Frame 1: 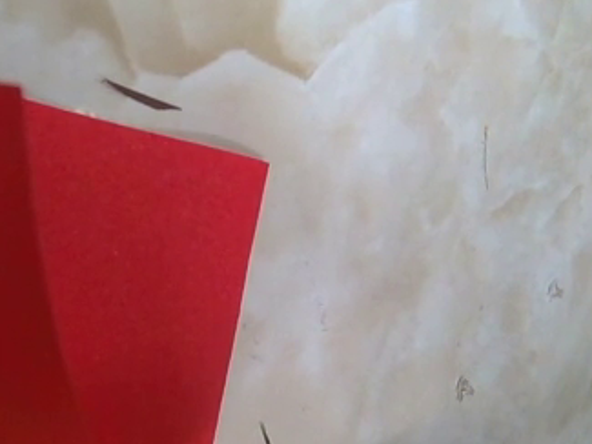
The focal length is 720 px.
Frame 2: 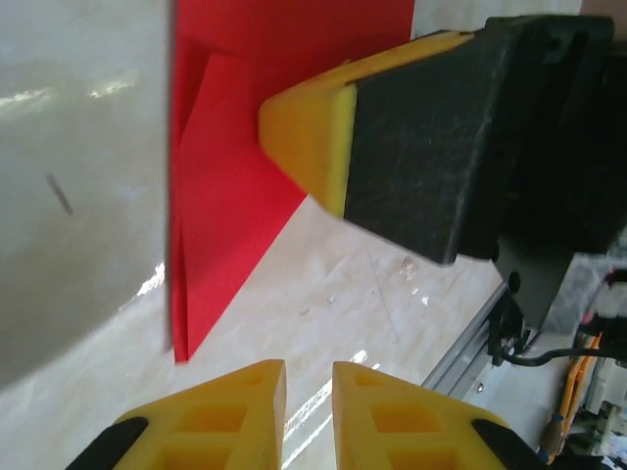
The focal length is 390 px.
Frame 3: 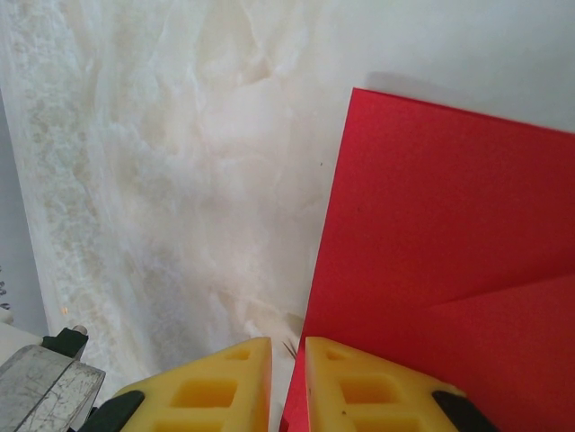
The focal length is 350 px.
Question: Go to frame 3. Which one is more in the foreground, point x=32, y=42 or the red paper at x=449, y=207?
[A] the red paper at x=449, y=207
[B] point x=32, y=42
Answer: [A]

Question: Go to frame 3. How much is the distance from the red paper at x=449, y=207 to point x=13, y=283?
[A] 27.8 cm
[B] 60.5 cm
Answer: [B]

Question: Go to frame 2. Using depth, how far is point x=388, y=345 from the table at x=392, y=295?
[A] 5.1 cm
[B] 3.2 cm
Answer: [B]

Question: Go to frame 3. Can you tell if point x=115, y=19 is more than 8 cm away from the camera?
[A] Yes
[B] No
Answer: [A]

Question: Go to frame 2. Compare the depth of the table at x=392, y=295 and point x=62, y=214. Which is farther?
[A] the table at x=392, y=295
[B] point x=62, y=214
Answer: [A]

